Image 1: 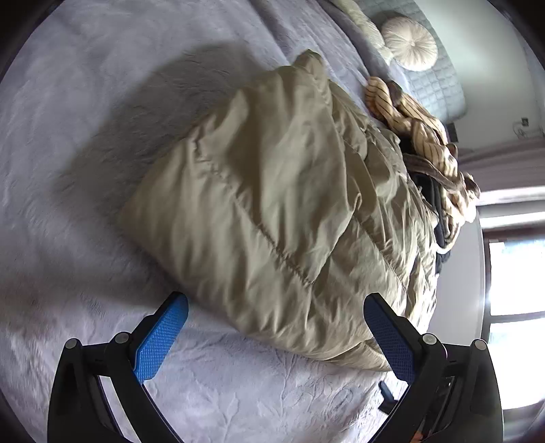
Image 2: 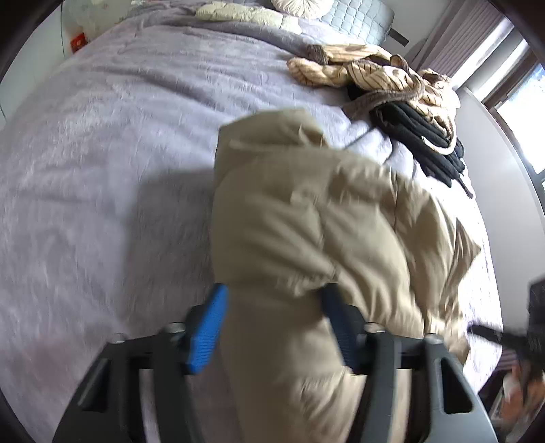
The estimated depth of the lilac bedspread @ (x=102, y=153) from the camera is 23 cm.
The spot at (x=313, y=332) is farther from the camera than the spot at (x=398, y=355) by 6 cm.
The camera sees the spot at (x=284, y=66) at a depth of 49 cm.
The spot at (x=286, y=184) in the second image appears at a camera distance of 15 cm.
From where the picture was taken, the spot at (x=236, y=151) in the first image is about 11 cm away.
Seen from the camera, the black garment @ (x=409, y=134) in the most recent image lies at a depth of 43 cm.
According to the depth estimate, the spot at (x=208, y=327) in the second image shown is 8 cm from the camera.
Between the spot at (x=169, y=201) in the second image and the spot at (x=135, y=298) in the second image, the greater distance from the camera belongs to the spot at (x=169, y=201) in the second image.
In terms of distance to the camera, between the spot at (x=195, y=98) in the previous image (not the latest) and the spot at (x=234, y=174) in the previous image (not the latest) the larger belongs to the spot at (x=195, y=98) in the previous image (not the latest).
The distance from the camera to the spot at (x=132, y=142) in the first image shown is 10 cm.
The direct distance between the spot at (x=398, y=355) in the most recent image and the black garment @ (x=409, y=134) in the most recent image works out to 57 cm.
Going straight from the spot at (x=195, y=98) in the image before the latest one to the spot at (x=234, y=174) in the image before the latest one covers 9 cm.
